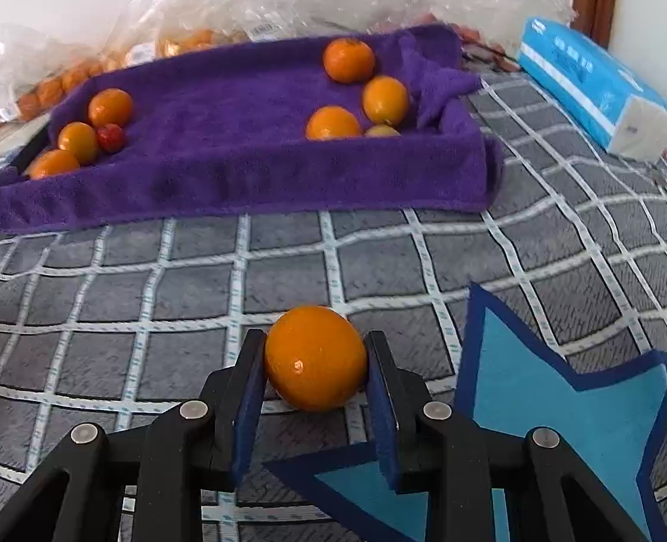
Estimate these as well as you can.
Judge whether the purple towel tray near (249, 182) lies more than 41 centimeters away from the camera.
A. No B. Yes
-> A. No
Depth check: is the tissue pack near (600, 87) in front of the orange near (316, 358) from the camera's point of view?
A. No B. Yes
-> A. No
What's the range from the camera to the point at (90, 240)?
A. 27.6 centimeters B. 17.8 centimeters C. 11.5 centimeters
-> B. 17.8 centimeters
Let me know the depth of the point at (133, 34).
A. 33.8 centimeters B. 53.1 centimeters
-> A. 33.8 centimeters
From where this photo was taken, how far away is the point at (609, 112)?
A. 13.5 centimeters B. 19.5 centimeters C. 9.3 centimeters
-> B. 19.5 centimeters
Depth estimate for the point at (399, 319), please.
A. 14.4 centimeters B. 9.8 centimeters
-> A. 14.4 centimeters
